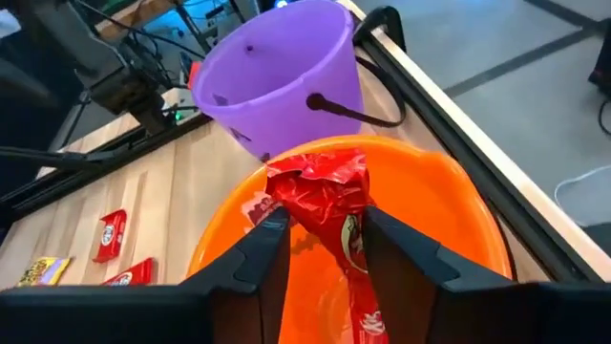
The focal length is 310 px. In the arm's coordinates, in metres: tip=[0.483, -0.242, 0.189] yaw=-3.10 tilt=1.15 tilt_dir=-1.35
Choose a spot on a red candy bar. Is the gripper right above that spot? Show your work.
Red candy bar: pixel (329, 205)
Spot straight below the gripper: (334, 223)
Error right in the picture ≈ 0.001 m
Error up in the picture ≈ 0.002 m
Picture right, in the arm's axes = (cos(yaw), sin(yaw)) = (cos(-3.10), sin(-3.10)) = (-0.999, -0.042)
Picture up, in the arm's axes = (-sin(yaw), cos(yaw)) = (0.042, -0.999)
Move = error right × picture right + error up × picture up = 0.001 × (-0.999, -0.042) + 0.002 × (0.042, -0.999) = (-0.001, -0.002) m
Target = tip + move = (0.483, -0.242) + (-0.001, -0.002) = (0.482, -0.244) m
Distance to move = √((-0.001)² + (-0.002)²) = 0.002 m
Lined up (within 0.02 m)? 0.002 < 0.02, so yes
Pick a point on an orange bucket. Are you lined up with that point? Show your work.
Orange bucket: pixel (449, 220)
Spot straight below the gripper: (334, 223)
Error right in the picture ≈ 0.045 m
Error up in the picture ≈ 0.032 m
Picture right, in the arm's axes = (cos(yaw), sin(yaw)) = (cos(-3.10), sin(-3.10)) = (-0.999, -0.042)
Picture up, in the arm's axes = (-sin(yaw), cos(yaw)) = (0.042, -0.999)
Move = error right × picture right + error up × picture up = 0.045 × (-0.999, -0.042) + 0.032 × (0.042, -0.999) = (-0.044, -0.034) m
Target = tip + move = (0.483, -0.242) + (-0.044, -0.034) = (0.439, -0.276) m
Distance to move = √((-0.044)² + (-0.034)²) = 0.056 m
Lined up (within 0.02 m)? 0.056 ≥ 0.02, so no
